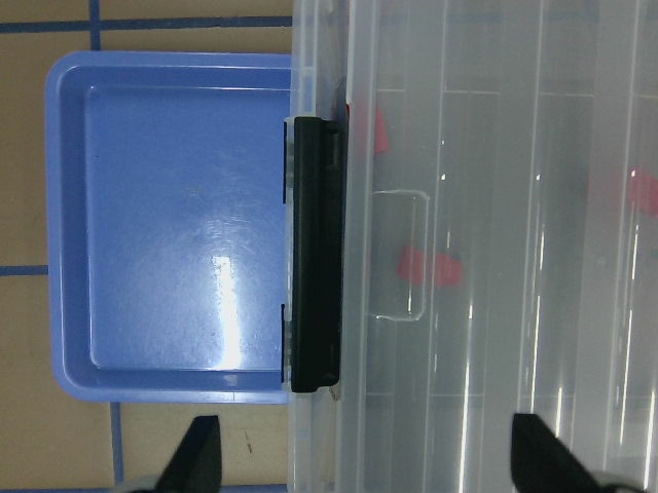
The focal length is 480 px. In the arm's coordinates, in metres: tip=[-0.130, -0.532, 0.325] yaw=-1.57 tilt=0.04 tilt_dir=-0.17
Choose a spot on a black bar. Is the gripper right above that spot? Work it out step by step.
Black bar: pixel (314, 252)
Spot straight below the gripper: (342, 283)
Gap right in the image ≈ -0.023 m
Gap up in the image ≈ 0.045 m
Image right, in the arm's axes = (cos(yaw), sin(yaw)) = (cos(-1.57), sin(-1.57)) = (0.001, -1.000)
Image up, in the arm's axes = (-sin(yaw), cos(yaw)) = (1.000, 0.001)
Move = gap right * image right + gap up * image up = -0.023 * (0.001, -1.000) + 0.045 * (1.000, 0.001) = (0.045, 0.023) m
New position = tip + move = (-0.130, -0.532) + (0.045, 0.023) = (-0.085, -0.509) m
Distance to move = sqrt(0.045^2 + 0.023^2) = 0.051 m
Lined up (within 0.02 m)? 0.051 >= 0.02, so no
